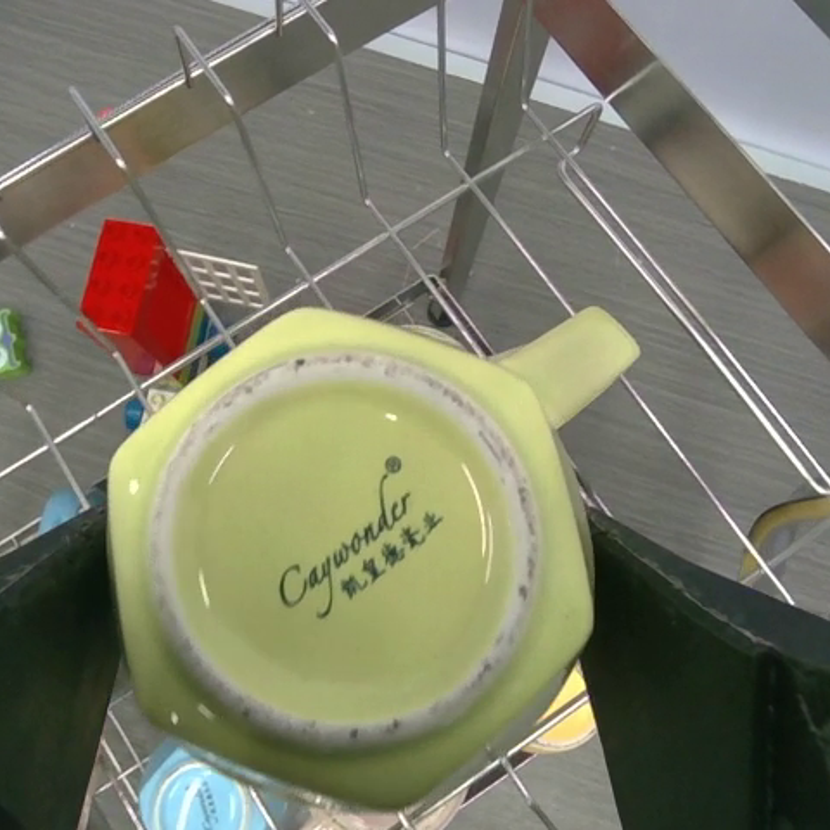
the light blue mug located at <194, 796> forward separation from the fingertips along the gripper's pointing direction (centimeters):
1
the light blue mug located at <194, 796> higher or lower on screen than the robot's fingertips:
lower
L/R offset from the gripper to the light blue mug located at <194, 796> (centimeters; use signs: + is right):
-8
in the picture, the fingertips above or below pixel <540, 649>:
above
